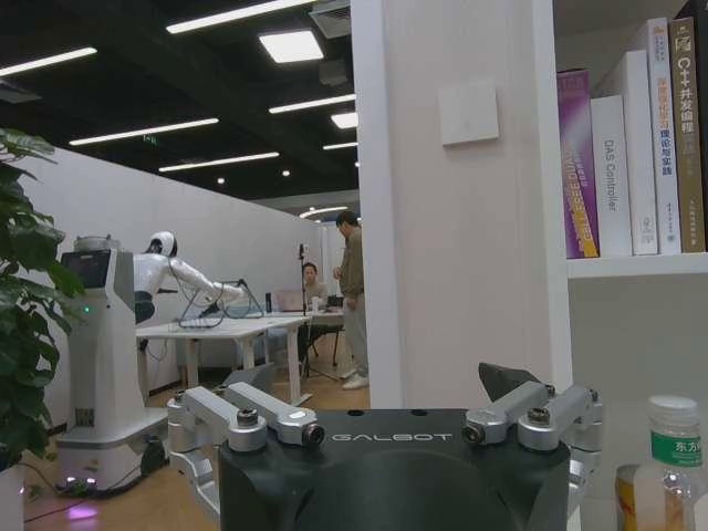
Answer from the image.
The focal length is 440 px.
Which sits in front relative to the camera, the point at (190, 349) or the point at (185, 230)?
point at (190, 349)
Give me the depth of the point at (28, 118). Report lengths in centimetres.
627
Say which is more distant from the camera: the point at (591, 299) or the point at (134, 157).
point at (134, 157)
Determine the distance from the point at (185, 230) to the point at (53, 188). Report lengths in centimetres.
133
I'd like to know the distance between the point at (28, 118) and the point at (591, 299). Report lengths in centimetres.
788
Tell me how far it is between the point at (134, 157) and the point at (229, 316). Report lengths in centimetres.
495
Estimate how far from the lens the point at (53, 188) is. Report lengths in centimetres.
336
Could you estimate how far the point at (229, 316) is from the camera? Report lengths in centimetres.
369
